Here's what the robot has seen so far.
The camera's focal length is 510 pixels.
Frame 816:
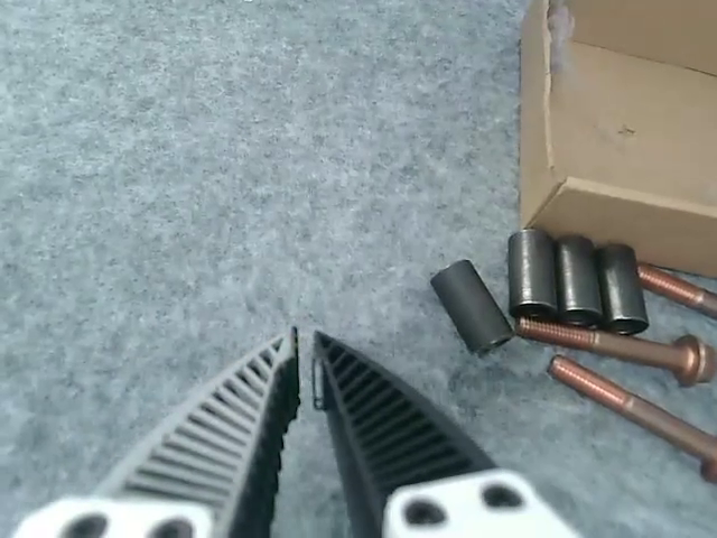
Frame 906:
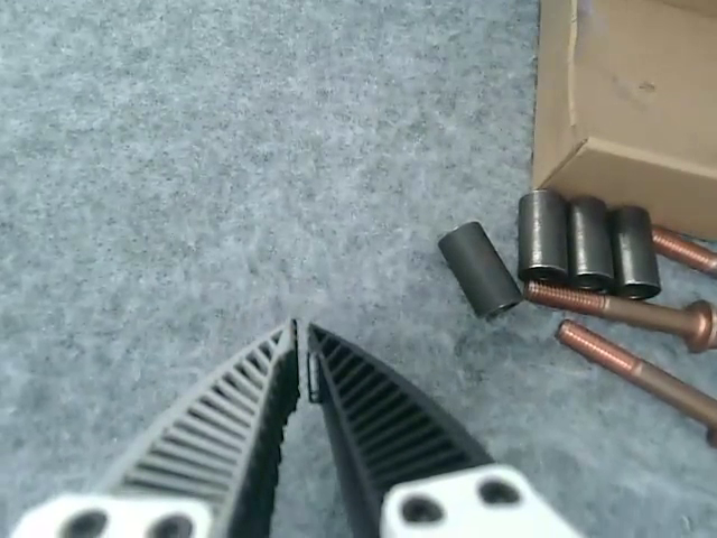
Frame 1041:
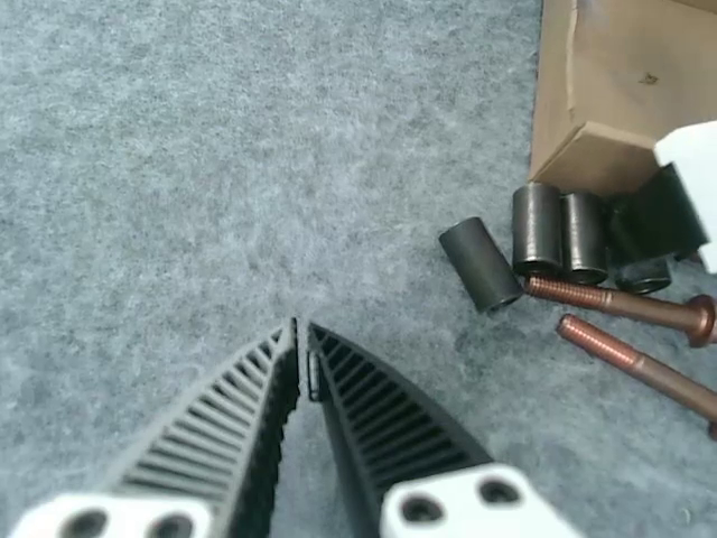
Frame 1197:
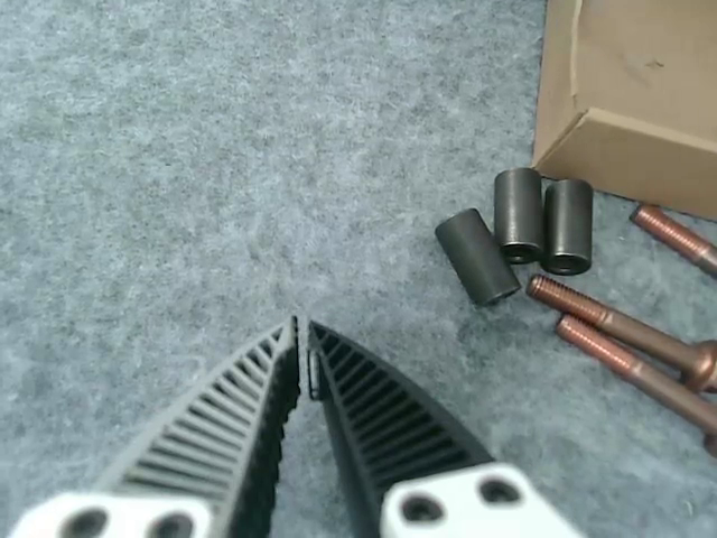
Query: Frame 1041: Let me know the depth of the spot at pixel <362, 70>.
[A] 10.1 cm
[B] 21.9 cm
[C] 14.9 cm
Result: [B]
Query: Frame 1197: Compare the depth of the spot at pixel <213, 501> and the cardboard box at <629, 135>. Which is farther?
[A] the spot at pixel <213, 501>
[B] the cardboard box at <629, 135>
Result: [B]
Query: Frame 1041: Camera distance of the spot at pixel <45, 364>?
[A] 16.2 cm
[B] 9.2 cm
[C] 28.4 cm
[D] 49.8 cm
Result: [A]
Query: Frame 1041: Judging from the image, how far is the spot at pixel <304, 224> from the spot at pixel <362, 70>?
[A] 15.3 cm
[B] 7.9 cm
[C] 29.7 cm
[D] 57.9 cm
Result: [B]
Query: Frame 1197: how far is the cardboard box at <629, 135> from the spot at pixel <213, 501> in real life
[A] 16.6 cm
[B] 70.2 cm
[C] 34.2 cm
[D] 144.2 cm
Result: [A]
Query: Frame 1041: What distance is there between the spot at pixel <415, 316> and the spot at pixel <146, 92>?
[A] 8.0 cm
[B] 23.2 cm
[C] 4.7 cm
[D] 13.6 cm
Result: [D]
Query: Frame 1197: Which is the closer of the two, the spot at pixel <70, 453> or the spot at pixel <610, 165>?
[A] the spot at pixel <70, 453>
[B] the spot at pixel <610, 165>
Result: [A]
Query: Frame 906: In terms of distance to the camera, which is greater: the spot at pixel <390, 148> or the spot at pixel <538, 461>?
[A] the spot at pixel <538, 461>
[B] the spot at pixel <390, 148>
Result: [B]
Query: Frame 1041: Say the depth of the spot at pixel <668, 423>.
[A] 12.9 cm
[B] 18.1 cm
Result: [B]
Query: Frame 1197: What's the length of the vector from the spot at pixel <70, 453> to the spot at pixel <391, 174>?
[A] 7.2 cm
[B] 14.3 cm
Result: [B]
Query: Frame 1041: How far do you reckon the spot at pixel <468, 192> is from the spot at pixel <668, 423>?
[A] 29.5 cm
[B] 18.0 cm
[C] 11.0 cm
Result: [C]
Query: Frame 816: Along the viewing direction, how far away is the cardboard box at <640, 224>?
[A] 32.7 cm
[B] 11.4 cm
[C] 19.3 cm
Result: [C]
